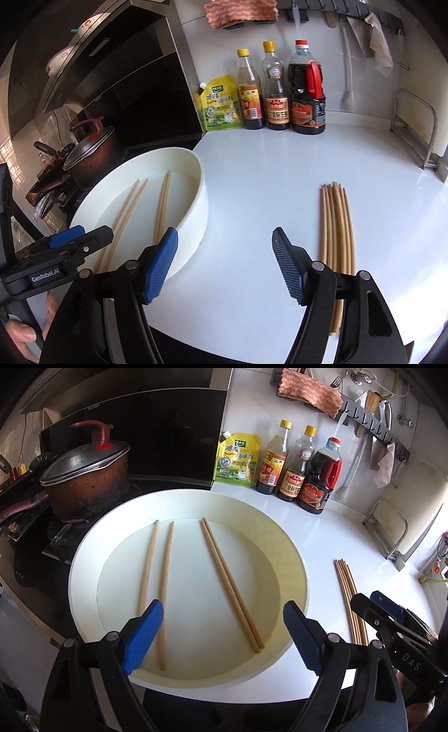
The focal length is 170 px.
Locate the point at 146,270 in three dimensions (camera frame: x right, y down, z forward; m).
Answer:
(-0.037, 0.038, 0.070)

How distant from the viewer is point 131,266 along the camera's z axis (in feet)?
0.229

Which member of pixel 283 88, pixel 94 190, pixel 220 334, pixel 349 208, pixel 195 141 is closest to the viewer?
pixel 220 334

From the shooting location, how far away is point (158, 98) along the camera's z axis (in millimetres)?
479

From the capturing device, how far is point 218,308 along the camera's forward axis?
0.174 meters

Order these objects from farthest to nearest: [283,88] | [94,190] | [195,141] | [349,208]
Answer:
1. [195,141]
2. [283,88]
3. [94,190]
4. [349,208]

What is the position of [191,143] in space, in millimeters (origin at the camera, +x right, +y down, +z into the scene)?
(-105, -150, 523)

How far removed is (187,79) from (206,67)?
8.5cm

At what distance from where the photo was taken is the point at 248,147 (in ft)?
1.390

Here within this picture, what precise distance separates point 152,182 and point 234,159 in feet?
0.641

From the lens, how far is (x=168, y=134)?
57.6 cm

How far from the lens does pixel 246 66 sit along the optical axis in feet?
1.226

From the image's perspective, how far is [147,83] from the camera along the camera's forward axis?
44.3 centimetres

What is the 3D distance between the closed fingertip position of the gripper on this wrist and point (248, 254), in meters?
0.108

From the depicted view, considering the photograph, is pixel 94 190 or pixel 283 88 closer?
pixel 94 190

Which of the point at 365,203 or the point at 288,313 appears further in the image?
the point at 365,203

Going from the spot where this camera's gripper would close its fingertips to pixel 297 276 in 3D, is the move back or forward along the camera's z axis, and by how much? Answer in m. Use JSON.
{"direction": "back", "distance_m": 0.060}

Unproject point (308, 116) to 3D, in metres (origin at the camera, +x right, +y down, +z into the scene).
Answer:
(0.214, -0.193, 0.377)

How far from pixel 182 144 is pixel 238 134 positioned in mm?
189

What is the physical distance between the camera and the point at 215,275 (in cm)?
20.8

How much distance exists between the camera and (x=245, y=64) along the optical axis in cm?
36.9

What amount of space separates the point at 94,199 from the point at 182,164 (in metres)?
0.223

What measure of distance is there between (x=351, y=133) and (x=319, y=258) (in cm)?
40.0

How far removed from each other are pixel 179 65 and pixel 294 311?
0.590 meters

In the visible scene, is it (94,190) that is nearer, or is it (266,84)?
(94,190)

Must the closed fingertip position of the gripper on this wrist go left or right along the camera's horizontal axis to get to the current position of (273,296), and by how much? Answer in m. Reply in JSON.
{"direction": "right", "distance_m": 0.056}

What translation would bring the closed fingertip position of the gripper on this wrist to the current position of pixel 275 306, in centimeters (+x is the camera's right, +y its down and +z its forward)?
(5.8, 9.7, 3.1)
